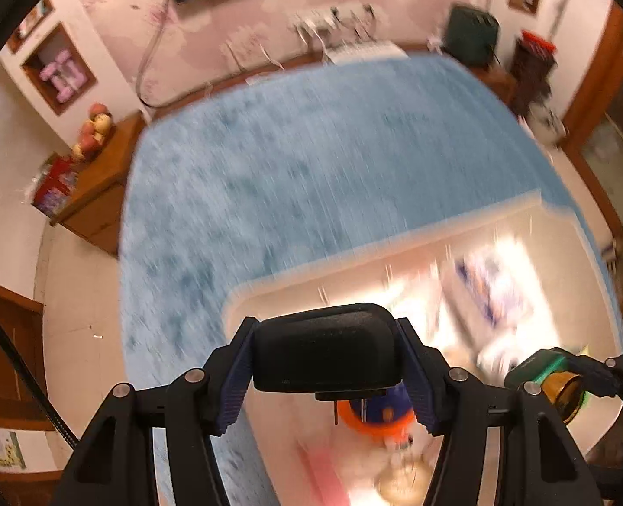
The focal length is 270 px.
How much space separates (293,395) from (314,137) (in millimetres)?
305

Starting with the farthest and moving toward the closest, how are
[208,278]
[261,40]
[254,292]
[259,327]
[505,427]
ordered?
[261,40] > [208,278] > [254,292] > [259,327] > [505,427]

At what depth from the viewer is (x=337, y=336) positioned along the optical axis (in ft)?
0.31

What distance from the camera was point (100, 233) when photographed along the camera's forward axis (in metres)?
0.90

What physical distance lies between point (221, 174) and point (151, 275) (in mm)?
159

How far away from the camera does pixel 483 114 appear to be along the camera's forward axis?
1.037ft

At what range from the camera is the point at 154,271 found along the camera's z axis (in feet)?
0.95

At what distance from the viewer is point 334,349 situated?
3.64 inches

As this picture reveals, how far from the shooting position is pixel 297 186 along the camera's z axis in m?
0.30

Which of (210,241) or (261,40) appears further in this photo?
(261,40)

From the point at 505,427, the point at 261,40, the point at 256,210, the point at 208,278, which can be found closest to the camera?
the point at 505,427

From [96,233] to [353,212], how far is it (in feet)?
3.81

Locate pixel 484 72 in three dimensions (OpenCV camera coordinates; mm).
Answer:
(781, -838, 819)

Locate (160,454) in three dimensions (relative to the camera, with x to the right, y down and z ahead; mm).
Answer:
(-178, 229, 203)

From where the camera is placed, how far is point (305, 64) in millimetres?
909

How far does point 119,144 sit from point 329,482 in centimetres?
112.3

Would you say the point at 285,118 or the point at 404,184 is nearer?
the point at 404,184

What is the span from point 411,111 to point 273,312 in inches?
13.07

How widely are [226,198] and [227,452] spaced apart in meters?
0.29

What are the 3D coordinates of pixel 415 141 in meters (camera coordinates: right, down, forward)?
(0.135, -0.147, 0.308)

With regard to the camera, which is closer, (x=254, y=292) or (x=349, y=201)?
(x=254, y=292)

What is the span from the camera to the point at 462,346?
0.21 m

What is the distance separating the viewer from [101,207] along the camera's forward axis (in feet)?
2.56
